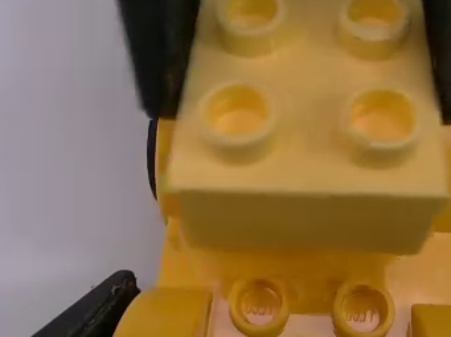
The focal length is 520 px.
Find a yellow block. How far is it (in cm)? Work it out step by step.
Position in the image: (307, 146)
Endpoints: (180, 110), (438, 116)
Span in the image = √((438 − 180)² + (116 − 110)²) = 258 px
Real span ≈ 3.2 cm
Distance = focal length × real span ÷ span in the image = 520 × 3.2 ÷ 258 = 6.4 cm
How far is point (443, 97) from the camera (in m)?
0.066
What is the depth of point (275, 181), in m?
0.060
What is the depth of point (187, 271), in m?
0.086
